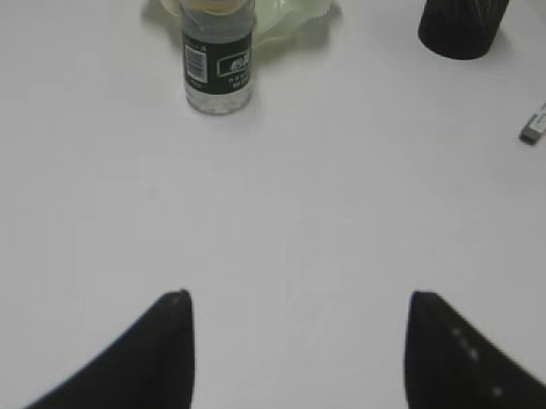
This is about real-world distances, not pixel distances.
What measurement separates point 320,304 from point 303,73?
25.1cm

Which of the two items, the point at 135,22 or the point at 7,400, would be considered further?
the point at 135,22

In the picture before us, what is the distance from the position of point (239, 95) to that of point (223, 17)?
7.9cm

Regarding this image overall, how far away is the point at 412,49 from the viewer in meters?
0.583

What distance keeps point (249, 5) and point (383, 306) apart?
9.88 inches

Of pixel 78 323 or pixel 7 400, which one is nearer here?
pixel 7 400

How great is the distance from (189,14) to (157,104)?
100 mm

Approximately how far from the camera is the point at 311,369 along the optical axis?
1.185ft

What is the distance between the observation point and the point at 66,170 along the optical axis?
45.3 centimetres

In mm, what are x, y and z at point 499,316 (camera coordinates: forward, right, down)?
(391, 154, 77)

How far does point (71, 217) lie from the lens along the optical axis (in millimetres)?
425

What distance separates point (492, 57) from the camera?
582 millimetres

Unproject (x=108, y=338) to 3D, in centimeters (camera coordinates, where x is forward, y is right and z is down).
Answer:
(36.7, -10.3, 8.4)

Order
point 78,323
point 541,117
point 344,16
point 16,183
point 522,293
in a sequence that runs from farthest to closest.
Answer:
point 344,16 > point 541,117 > point 16,183 > point 522,293 > point 78,323

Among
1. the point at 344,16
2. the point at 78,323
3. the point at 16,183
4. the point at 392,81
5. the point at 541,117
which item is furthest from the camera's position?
the point at 344,16

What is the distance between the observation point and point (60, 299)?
0.382 meters

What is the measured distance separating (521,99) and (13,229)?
457 mm

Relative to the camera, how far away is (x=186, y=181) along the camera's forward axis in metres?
0.453

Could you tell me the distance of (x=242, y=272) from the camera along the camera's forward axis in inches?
15.83

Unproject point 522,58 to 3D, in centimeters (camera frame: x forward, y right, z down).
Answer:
(58.4, 25.9, -15.2)

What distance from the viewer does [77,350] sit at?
0.361 meters

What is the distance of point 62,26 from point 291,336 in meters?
0.400

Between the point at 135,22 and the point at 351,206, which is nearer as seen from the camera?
the point at 351,206
